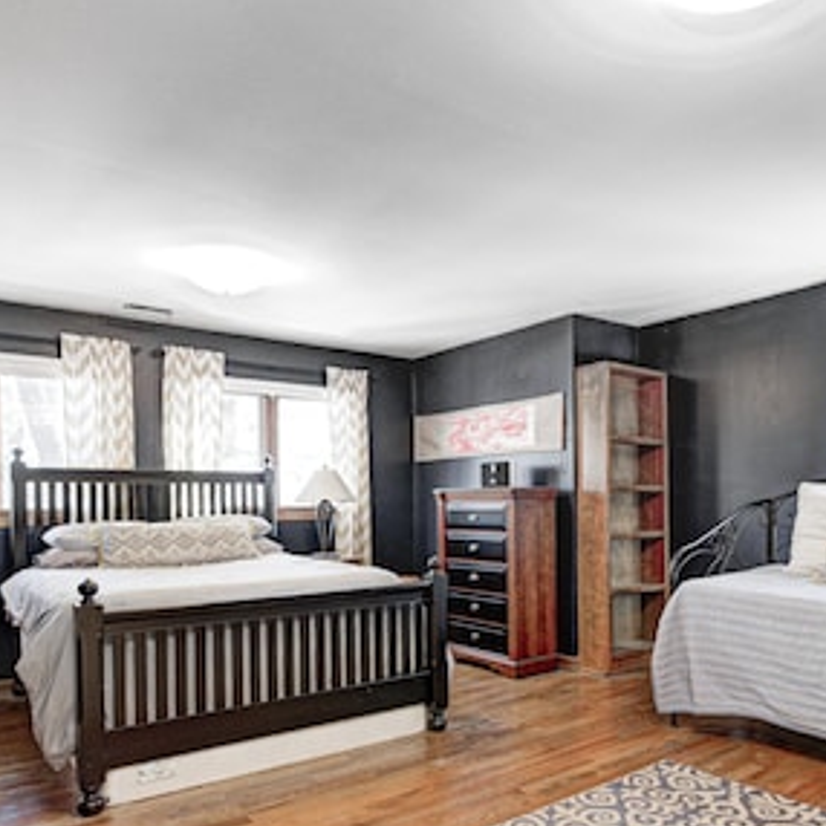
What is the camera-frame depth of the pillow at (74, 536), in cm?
426.6
